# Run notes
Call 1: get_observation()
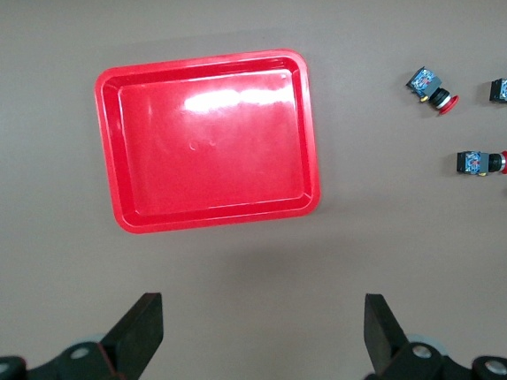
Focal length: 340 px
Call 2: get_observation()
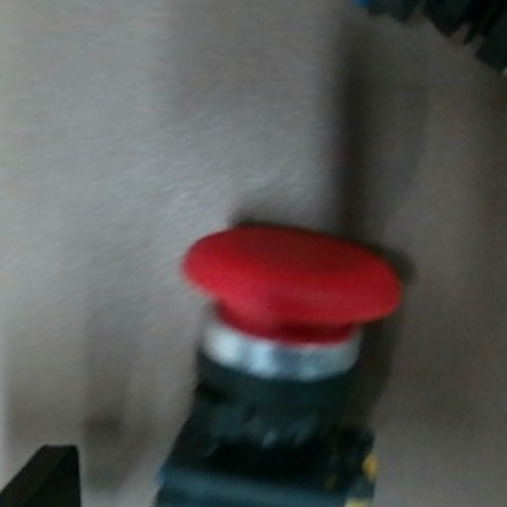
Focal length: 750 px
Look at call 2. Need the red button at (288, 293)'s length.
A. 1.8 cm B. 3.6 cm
B
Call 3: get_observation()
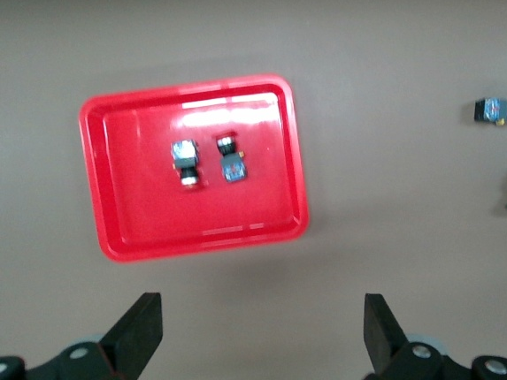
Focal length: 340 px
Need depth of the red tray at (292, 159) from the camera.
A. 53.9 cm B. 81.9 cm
A
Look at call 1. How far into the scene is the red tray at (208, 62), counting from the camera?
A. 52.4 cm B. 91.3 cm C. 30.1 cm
A
